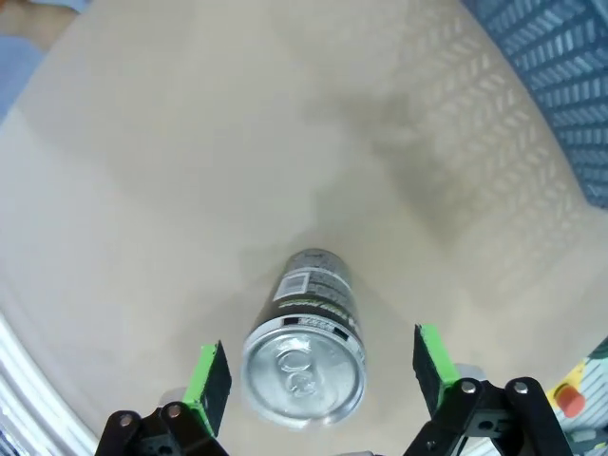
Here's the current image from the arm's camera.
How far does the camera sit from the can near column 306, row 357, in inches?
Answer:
4.8
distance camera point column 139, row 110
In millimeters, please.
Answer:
242
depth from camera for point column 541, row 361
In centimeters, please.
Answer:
27.3
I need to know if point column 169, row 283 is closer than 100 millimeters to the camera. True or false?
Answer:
false
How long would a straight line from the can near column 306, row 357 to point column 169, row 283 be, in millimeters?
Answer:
191
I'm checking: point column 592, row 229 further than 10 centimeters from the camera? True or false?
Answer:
true
